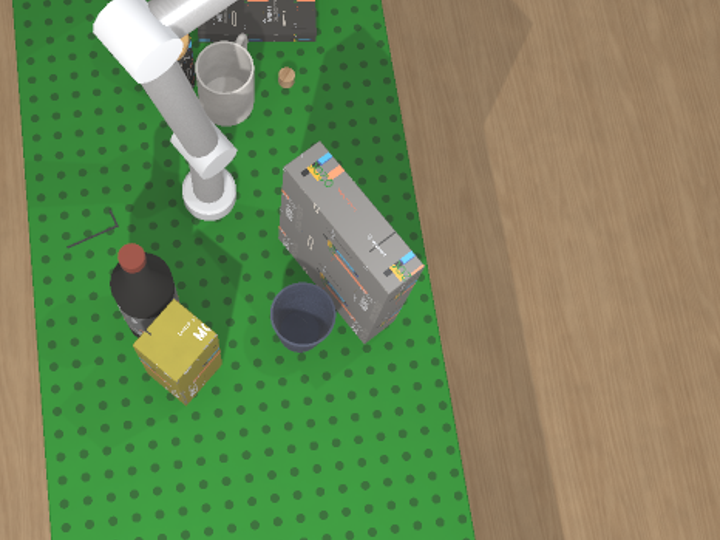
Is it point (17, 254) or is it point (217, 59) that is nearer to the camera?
point (217, 59)

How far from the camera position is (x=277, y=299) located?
4.664 ft

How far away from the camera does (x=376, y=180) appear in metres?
1.59

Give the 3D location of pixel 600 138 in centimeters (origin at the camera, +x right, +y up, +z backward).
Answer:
(51.4, 28.1, -235.6)

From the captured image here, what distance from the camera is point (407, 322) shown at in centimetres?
153.4

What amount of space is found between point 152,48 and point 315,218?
0.38 metres

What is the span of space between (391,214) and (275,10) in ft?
1.16

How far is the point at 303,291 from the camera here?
4.755 feet

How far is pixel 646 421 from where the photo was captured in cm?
220.3

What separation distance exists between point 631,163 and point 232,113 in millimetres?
1103

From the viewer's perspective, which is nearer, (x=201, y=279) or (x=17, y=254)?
(x=201, y=279)

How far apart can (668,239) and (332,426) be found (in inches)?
43.43

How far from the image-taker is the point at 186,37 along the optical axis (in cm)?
146.5

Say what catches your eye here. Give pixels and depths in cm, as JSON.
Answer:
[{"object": "mug", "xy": [226, 76], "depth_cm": 160.2}, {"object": "cup", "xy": [302, 316], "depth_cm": 151.8}, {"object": "box", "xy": [180, 352], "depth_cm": 129.3}]

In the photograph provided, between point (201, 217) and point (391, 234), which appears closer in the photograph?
point (391, 234)

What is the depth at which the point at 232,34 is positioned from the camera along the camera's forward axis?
5.250 feet

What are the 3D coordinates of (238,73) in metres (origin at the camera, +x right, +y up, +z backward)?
(-0.177, 0.286, -1.583)

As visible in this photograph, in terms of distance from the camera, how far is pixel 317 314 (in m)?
1.50
